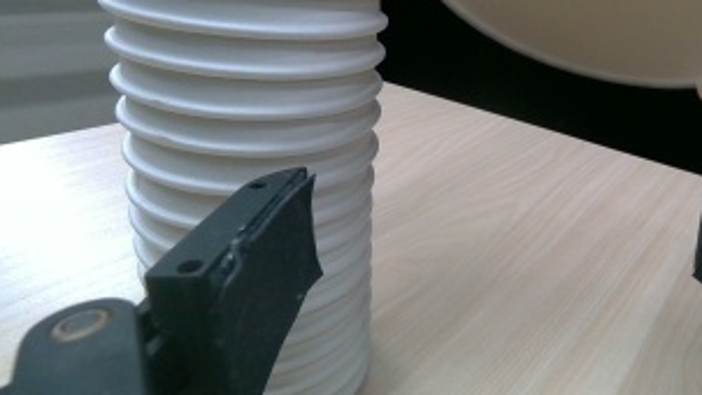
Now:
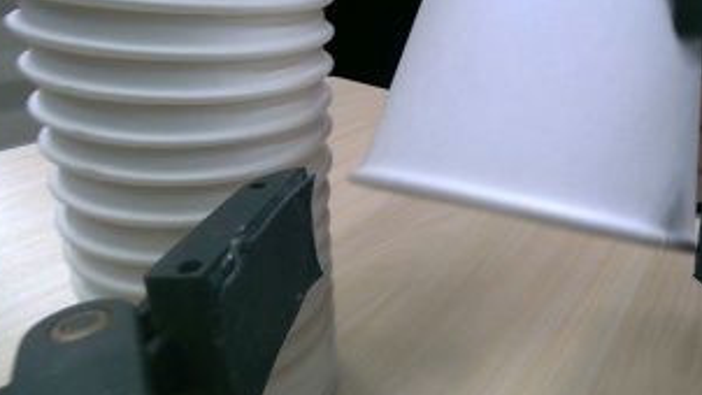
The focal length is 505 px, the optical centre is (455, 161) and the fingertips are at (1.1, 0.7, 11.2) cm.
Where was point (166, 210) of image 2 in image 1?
[228, 179]
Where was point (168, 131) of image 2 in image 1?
[235, 103]
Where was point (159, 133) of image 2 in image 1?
[227, 105]
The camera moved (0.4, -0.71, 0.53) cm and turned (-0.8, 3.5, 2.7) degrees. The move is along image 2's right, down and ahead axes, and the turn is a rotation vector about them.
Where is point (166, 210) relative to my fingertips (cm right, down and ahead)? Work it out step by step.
Same point in image 1: (228, 179)
Lens distortion: small
Corrected for the turn = (228, 179) rotated by (0.8, -3.5, -2.7) degrees = (191, 184)
Parallax in y = 184 - 210 = -26 px
Pixels from centre = 184 - 161 = 23 px
Depth = (focal length × move down - pixels from centre × move ahead) / parallax = (505 × (-0.71) - 23 × 0.53) / (-26) = (-358.55 - 12.19) / (-26) = -370.74 / (-26) = 14.3 cm
Right of the camera = (x - centre x) × depth / focal length = (166 - 455) × 14.3 / 505 = -8.2 cm
Down from the camera = (y - centre y) × depth / focal length = (210 - 161) × 14.3 / 505 = 1.4 cm
Offset = (right, down, depth) - fingertips = (-8.2, 1.4, 14.3) - (1.1, 0.7, 11.2) = (-9.3, 0.7, 3.1) cm
Between the fingers? no
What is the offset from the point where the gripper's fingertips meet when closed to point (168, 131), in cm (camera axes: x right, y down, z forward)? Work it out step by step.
Same point in image 1: (235, 103)
Lens distortion: small
Corrected for the turn = (235, 103) rotated by (0.8, -3.5, -2.7) degrees = (194, 106)
Parallax in x = 194 - 168 = 26 px
Pixels from centre = 194 - 455 = -261 px
Depth = (focal length × move right - pixels from centre × move ahead) / parallax = (505 × 0.4 - (-261) × 0.53) / 26 = (202 - (-138.33)) / 26 = 340.33 / 26 = 13.1 cm
Right of the camera = (x - centre x) × depth / focal length = (168 - 455) × 13.1 / 505 = -7.4 cm
Down from the camera = (y - centre y) × depth / focal length = (131 - 161) × 13.1 / 505 = -0.8 cm
Offset = (right, down, depth) - fingertips = (-7.4, -0.8, 13.1) - (1.1, 0.7, 11.2) = (-8.5, -1.5, 1.9) cm
Between the fingers? no
